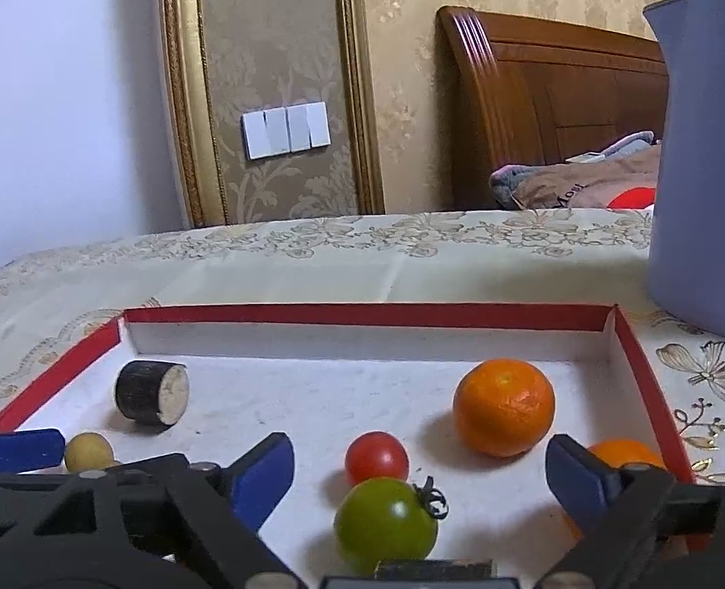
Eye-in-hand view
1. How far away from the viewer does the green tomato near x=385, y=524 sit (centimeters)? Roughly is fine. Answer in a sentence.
It's 14 cm away.
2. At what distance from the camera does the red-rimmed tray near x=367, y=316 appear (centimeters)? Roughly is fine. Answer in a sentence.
The depth is 28 cm.
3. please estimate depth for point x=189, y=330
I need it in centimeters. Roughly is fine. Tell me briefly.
30 cm, roughly.
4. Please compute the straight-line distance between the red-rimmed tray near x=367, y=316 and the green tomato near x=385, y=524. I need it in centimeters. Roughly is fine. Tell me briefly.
approx 15 cm
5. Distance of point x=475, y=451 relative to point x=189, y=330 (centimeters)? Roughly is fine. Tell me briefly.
Somewhere around 19 cm.
